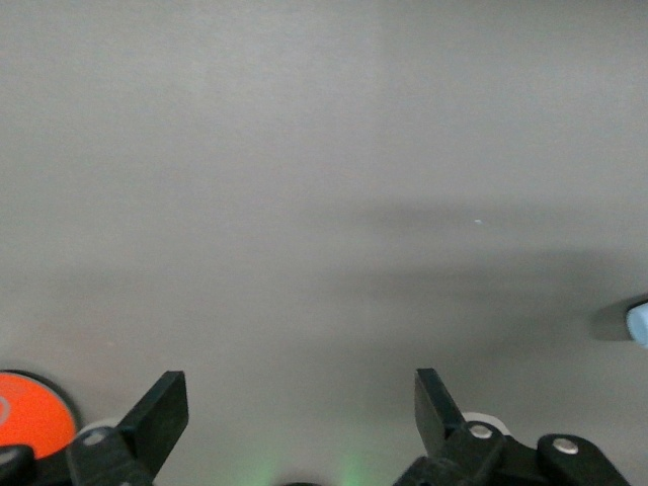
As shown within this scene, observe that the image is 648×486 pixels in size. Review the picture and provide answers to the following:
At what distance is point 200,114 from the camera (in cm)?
47.7

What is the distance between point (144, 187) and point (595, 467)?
0.530 m

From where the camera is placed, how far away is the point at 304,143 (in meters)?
0.484

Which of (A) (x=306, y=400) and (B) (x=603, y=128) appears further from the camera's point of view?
(A) (x=306, y=400)

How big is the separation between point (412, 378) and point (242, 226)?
0.333 meters

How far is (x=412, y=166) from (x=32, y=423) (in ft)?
2.157

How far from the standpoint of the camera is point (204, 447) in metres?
0.639

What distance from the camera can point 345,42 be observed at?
447 millimetres

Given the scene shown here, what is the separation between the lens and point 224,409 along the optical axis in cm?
61.4

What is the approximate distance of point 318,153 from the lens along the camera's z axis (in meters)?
0.487

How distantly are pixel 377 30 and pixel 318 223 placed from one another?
0.236 meters

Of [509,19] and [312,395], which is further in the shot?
[312,395]

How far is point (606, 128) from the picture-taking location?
466 millimetres

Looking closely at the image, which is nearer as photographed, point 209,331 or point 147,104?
point 147,104

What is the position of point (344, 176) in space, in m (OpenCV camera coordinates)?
(0.022, -0.089, 0.495)

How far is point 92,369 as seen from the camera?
599mm

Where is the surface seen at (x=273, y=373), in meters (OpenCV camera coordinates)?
(-0.080, 0.189, 0.590)
